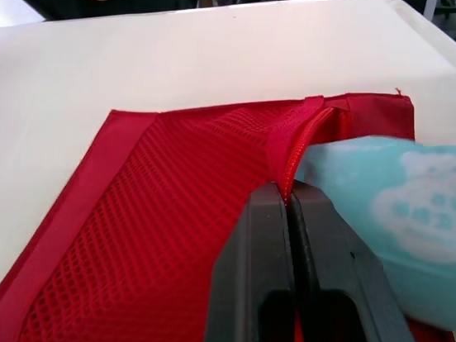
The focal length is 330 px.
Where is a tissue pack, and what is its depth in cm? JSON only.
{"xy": [417, 218], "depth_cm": 8.6}
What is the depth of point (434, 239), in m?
0.083
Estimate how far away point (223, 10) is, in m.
0.479
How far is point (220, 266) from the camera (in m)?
0.063
